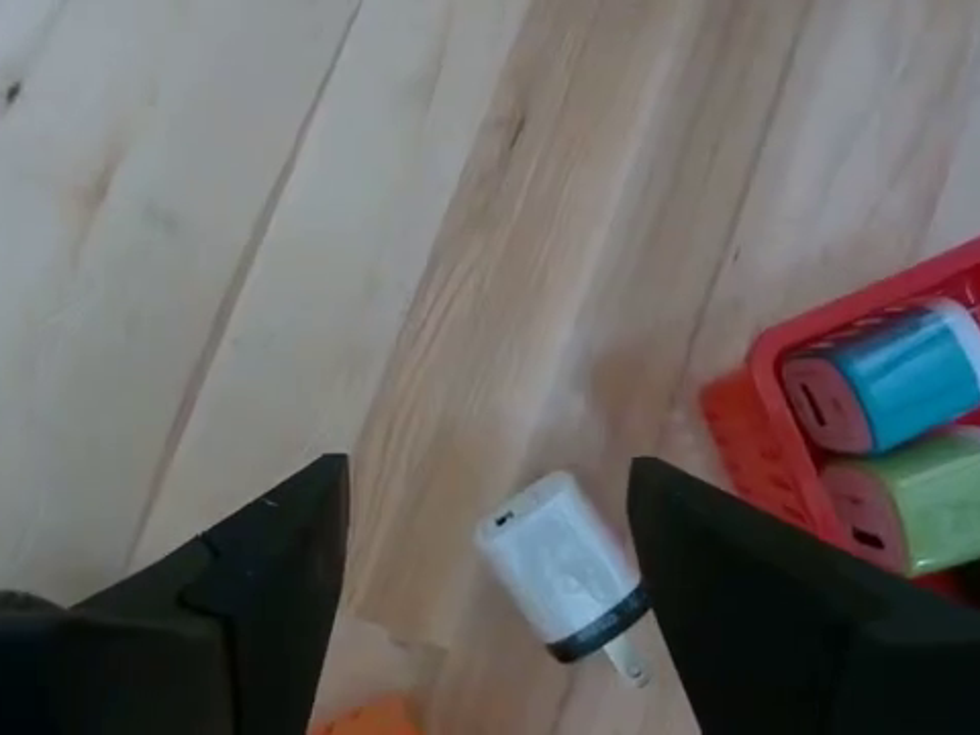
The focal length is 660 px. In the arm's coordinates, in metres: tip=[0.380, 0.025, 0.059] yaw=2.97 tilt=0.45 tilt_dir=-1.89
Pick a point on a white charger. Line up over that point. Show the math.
White charger: at (560, 562)
Spot straight below the gripper: (446, 459)
Offset right in the image ≈ 0.023 m
Offset up in the image ≈ -0.021 m
Image right, in the arm's axes = (cos(yaw), sin(yaw)) = (cos(2.97), sin(2.97)) = (-0.985, 0.171)
Image up, in the arm's axes = (-sin(yaw), cos(yaw)) = (-0.171, -0.985)
Move = offset right * image right + offset up * image up = 0.023 * (-0.985, 0.171) + (-0.021) * (-0.171, -0.985) = (-0.019, 0.025) m
New position = tip + move = (0.380, 0.025) + (-0.019, 0.025) = (0.361, 0.050) m
Length of the move = sqrt((-0.019)^2 + 0.025^2) = 0.031 m
Lined up already (within 0.02 m)? 0.031 >= 0.02, so no
